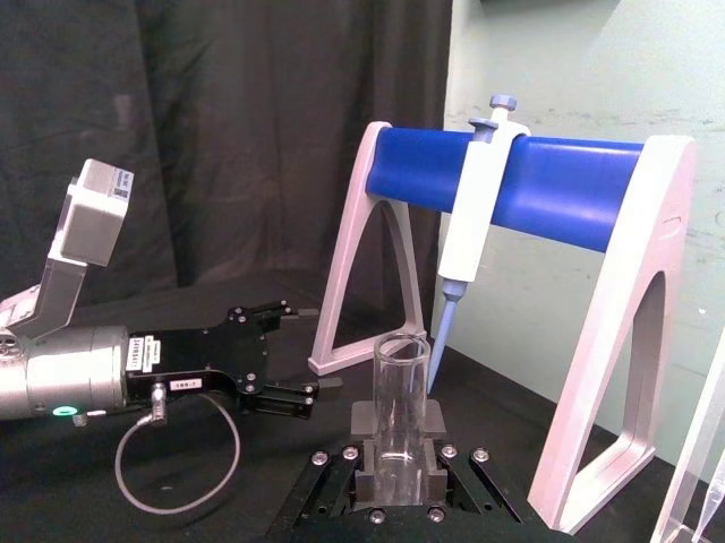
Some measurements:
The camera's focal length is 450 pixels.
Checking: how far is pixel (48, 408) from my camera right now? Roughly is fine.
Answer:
0.28 m or so.
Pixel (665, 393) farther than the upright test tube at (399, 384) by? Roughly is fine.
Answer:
0.53 m behind.
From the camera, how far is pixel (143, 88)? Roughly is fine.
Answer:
I'd say 0.62 m.
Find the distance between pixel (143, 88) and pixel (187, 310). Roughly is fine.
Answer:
It's about 0.32 m.
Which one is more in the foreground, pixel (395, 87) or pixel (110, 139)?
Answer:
pixel (110, 139)
